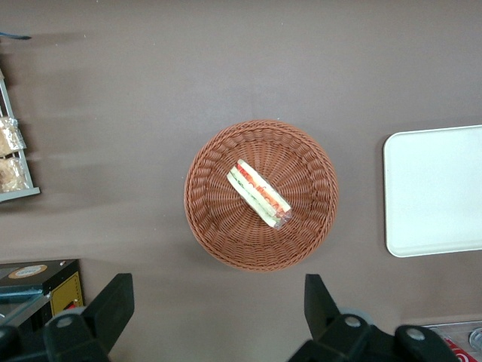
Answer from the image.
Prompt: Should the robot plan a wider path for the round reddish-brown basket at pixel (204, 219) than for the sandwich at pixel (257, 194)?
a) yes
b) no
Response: a

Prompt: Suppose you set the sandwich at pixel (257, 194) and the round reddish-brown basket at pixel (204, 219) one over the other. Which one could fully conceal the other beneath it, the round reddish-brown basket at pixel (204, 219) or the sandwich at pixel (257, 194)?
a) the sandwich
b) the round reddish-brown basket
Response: b

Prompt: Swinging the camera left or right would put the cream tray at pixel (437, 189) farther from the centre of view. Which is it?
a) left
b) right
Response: a

